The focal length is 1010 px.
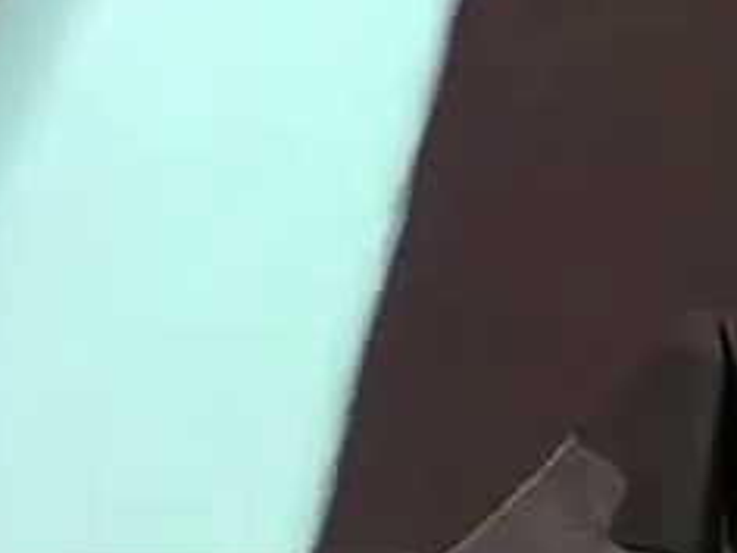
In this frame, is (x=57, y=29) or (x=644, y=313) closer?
(x=644, y=313)

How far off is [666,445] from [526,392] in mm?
103

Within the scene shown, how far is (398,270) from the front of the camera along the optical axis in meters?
0.19

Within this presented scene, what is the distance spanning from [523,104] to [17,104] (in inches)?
4.71

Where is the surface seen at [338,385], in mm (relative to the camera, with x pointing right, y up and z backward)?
(-4, -19, -192)

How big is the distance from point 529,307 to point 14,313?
0.360 ft

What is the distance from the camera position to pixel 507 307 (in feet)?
0.60

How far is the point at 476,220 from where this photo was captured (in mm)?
190

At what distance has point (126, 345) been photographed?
0.21 m

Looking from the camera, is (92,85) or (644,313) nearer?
(644,313)

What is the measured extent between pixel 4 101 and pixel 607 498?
0.21 metres

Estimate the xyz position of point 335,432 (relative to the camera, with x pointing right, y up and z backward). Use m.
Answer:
(-0.005, -0.027, -0.189)

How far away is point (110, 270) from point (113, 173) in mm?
22

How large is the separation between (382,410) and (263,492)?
2.5cm

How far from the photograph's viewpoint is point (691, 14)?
183mm

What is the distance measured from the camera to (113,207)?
0.23m

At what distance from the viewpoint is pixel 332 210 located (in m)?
0.20

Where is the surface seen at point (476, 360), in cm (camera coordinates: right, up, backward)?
(1.9, -1.5, -18.1)

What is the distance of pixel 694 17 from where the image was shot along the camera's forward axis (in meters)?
0.18

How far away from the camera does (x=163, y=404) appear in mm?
207
